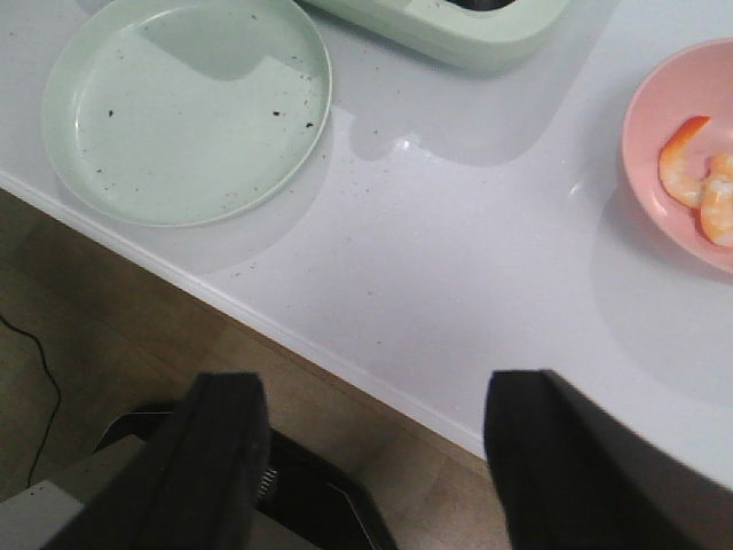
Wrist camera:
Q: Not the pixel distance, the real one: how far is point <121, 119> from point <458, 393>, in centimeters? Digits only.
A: 27.8
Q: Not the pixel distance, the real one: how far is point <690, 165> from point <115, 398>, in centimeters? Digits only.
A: 110.0
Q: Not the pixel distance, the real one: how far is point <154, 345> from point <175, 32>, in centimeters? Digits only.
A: 87.0
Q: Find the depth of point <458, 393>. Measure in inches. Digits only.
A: 12.3
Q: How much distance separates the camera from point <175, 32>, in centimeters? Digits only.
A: 39.4
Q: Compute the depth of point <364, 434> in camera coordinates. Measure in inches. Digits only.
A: 41.7
